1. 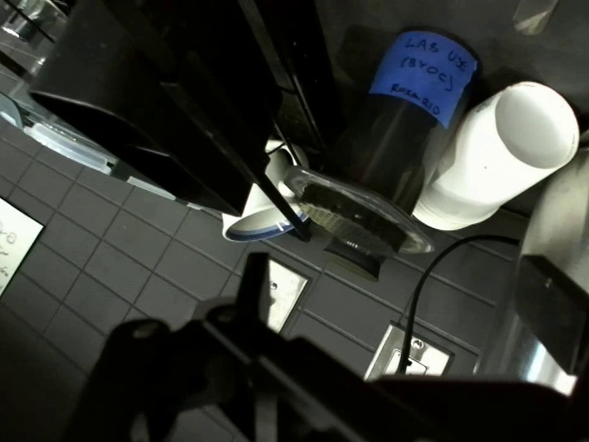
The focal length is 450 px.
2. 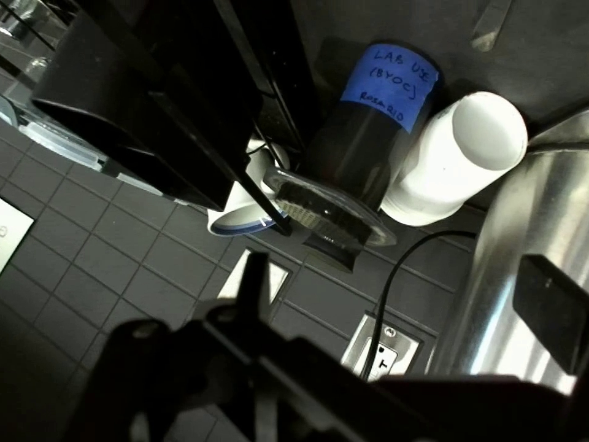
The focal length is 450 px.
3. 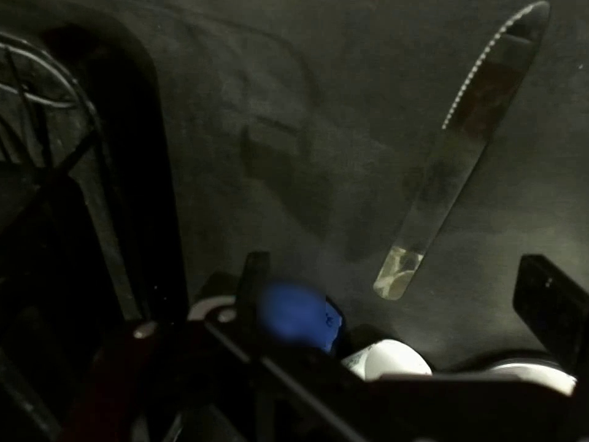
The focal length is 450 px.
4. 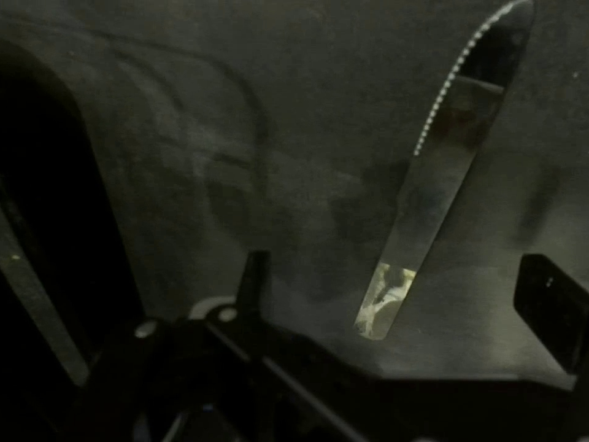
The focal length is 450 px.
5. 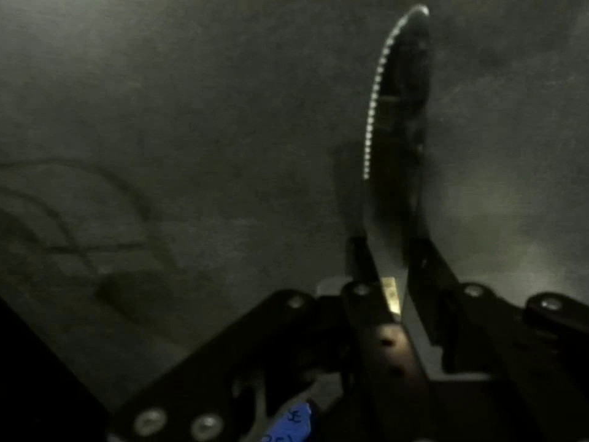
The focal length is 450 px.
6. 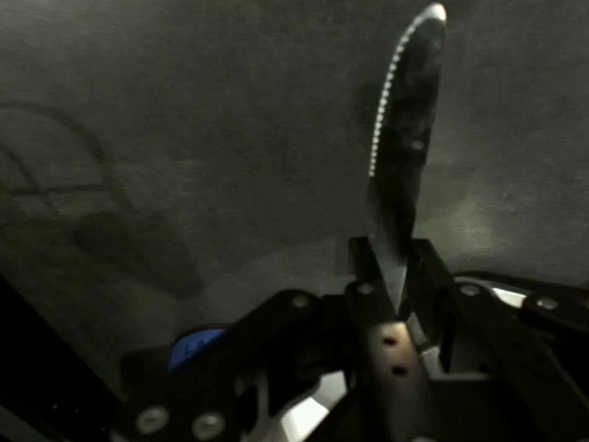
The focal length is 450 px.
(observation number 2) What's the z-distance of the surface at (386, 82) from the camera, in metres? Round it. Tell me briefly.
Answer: Roughly 0.28 m from the viewpoint.
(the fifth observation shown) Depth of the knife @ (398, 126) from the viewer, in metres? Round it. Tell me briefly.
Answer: I'd say 0.13 m.
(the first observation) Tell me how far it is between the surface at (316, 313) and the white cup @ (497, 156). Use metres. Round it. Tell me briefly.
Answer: I get 0.27 m.
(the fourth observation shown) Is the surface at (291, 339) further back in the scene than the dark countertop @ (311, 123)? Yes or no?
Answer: No
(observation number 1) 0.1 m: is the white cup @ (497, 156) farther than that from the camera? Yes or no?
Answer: Yes
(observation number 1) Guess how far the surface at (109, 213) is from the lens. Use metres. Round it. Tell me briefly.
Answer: Close to 0.60 m.
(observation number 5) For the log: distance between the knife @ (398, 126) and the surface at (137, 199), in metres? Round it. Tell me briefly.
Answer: Close to 0.09 m.
